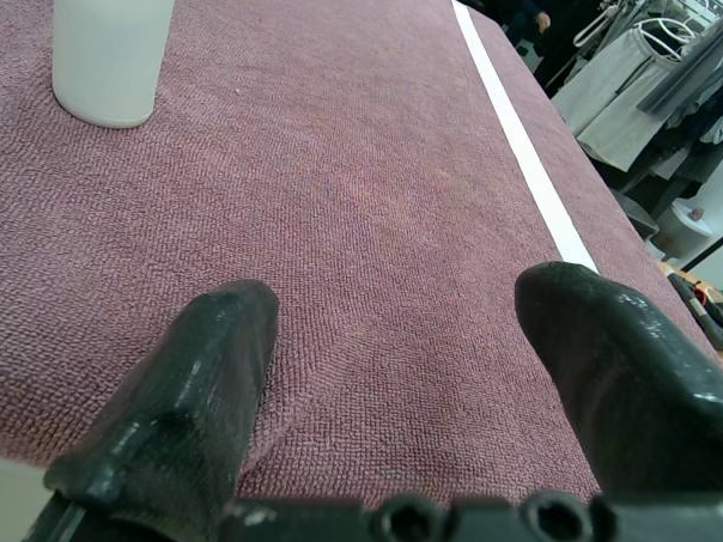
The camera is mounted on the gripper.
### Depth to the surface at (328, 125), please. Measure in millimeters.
241

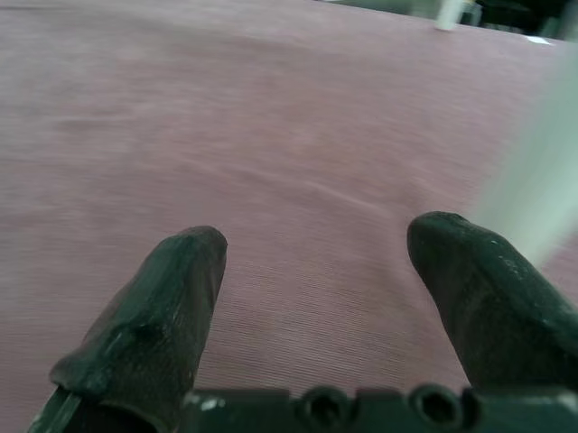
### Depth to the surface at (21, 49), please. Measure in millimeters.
361

